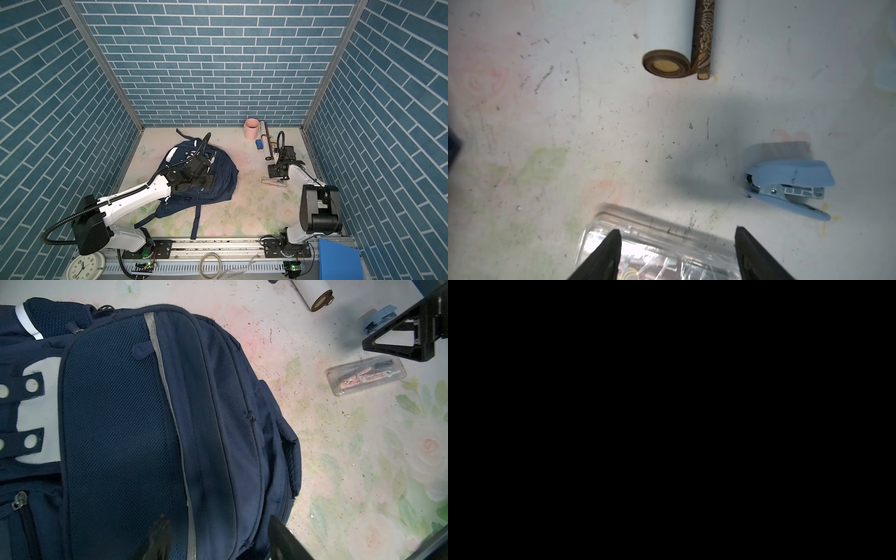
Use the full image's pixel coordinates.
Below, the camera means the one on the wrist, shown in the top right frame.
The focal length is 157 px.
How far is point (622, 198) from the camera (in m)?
0.142
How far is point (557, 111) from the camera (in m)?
0.143
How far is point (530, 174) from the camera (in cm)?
14.3
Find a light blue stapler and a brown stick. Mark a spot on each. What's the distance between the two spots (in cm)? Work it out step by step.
Light blue stapler: pixel (792, 184), depth ≈ 11.7 cm
Brown stick: pixel (704, 35), depth ≈ 12.5 cm
Difference across the image ≈ 12.7 cm
Depth difference = 12.5 - 11.7 = 0.8 cm
Distance = √(difference across the image² + depth difference²) = √(12.7² + 0.8²) = 12.7 cm
